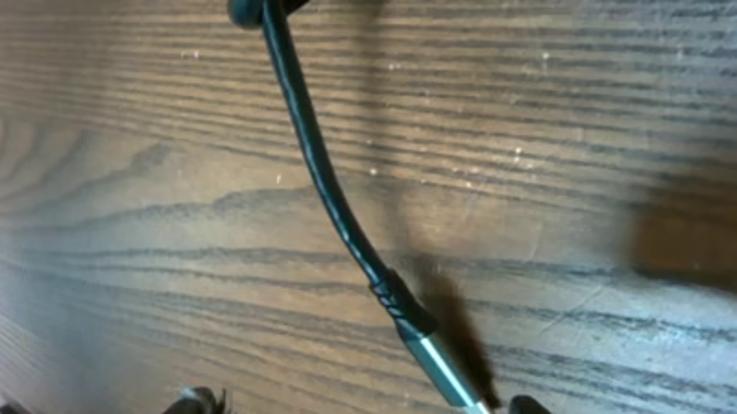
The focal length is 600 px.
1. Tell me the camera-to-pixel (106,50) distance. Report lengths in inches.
7.6 inches
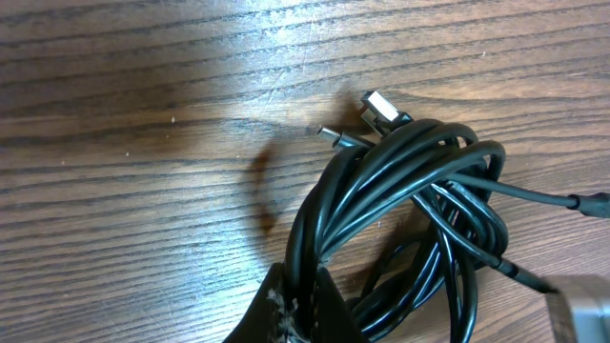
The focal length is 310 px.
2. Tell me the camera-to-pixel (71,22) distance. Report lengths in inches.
3.5 inches
